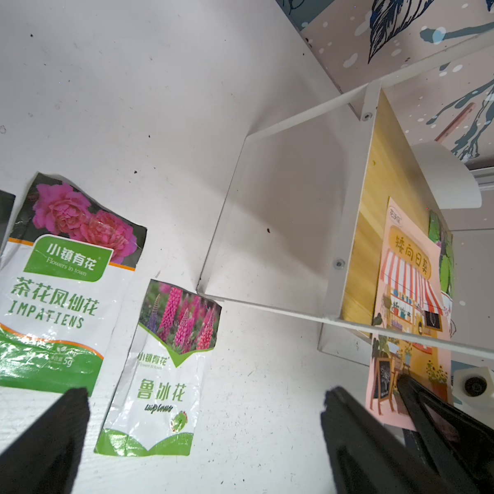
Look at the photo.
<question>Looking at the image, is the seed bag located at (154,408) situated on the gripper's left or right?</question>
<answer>left</answer>
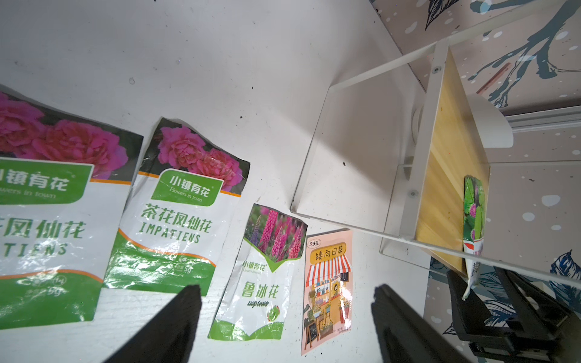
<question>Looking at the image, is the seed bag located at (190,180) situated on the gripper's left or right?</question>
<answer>left</answer>
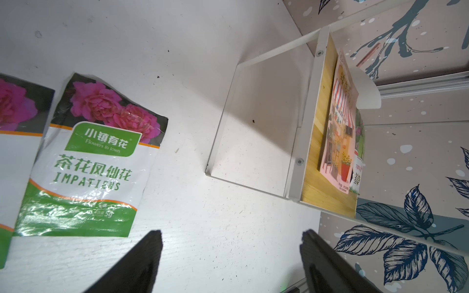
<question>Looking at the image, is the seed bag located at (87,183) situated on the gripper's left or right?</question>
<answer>left</answer>
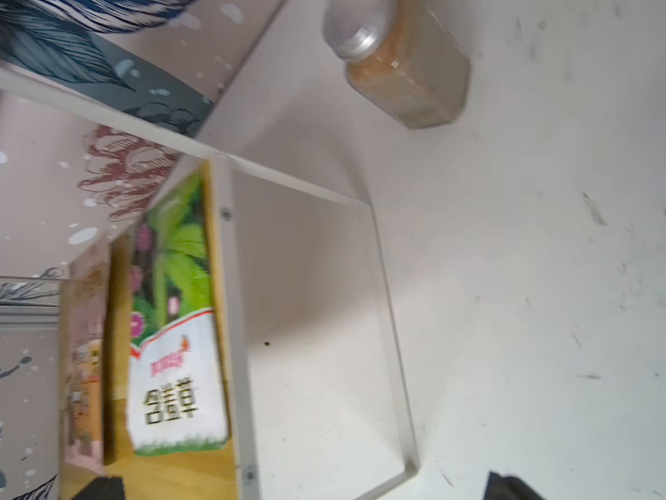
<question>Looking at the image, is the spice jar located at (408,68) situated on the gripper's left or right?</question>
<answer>right</answer>
